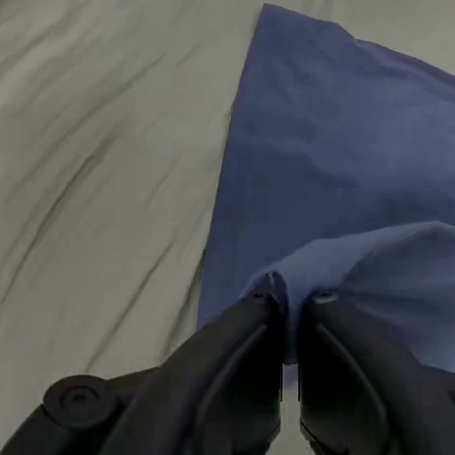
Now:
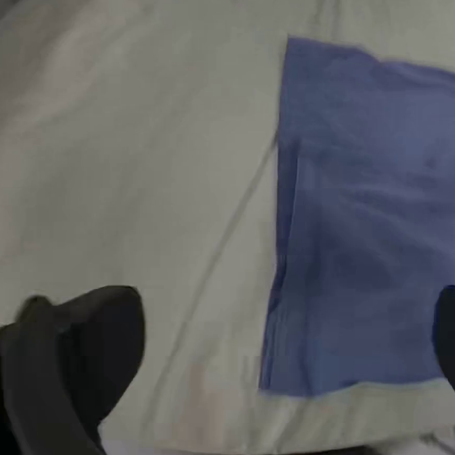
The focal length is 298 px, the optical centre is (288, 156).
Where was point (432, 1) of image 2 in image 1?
[445, 46]
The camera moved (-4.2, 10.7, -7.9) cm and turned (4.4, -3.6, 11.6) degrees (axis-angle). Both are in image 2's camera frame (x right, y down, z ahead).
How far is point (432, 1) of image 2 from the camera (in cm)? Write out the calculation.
Match in image 1: (445, 46)
Lens distortion: too large to triangulate
Estimated depth ≈ 47.1 cm
